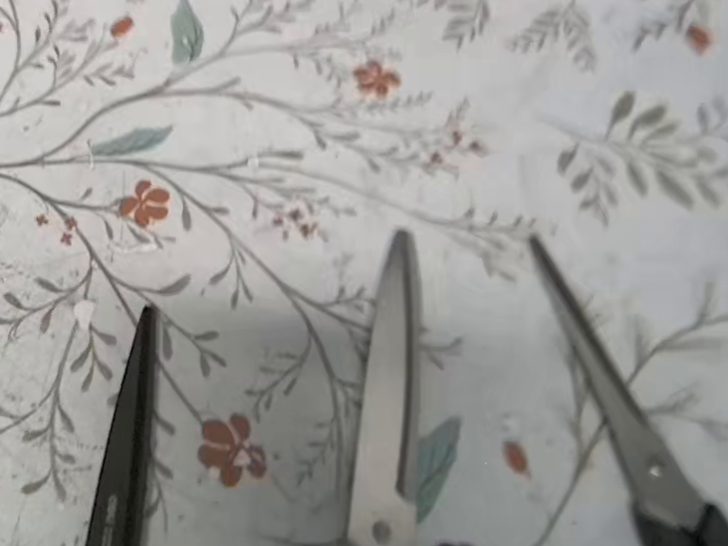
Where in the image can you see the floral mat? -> (35, 79)
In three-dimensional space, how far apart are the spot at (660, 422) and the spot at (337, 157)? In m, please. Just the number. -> 0.11
